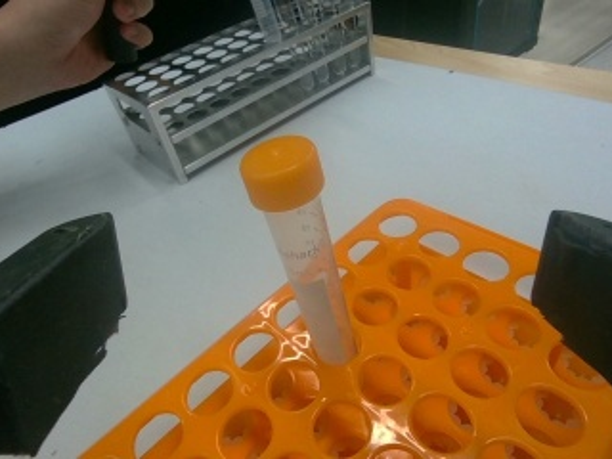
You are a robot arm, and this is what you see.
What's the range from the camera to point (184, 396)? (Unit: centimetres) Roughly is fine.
15 cm
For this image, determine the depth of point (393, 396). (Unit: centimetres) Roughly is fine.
14 cm
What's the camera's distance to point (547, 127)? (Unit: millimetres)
323 mm
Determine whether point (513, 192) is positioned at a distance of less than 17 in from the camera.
Yes
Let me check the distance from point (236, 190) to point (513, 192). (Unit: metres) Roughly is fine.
0.20 m
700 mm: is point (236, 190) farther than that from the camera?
No
